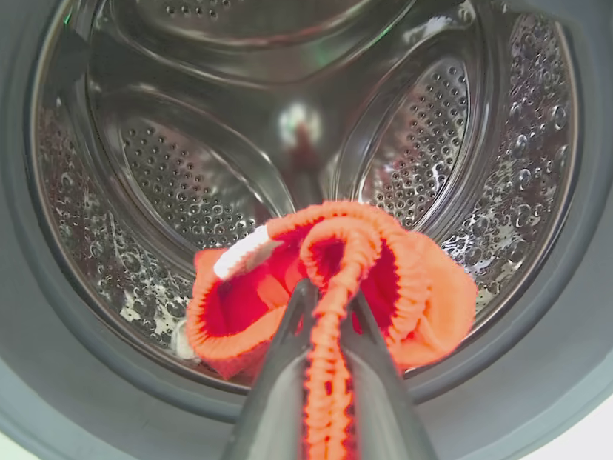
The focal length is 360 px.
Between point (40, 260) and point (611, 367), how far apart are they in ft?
0.885

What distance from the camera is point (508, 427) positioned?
17.9 cm

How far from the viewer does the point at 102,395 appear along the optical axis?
0.179m

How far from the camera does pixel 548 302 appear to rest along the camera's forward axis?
18.6cm

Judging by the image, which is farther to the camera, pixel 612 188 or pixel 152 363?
pixel 152 363

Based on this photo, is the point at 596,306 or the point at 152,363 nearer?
the point at 596,306

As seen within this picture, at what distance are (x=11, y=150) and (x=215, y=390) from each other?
16.8cm

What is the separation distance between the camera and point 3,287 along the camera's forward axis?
0.482 feet

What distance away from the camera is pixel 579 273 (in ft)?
0.550

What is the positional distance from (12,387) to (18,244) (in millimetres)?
60

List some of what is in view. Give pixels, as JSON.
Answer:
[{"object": "clothes", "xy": [329, 284]}, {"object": "steel drum", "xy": [181, 181]}]

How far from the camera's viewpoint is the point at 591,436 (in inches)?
7.10

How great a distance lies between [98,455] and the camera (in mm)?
160

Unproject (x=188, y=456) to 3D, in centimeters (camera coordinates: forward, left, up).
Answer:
(18.9, 6.1, -11.8)

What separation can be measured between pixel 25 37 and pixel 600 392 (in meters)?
0.285

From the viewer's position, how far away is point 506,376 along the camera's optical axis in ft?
0.636

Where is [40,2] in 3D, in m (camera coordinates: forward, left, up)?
(0.133, 0.100, 0.085)

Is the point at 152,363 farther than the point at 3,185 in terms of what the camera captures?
Yes
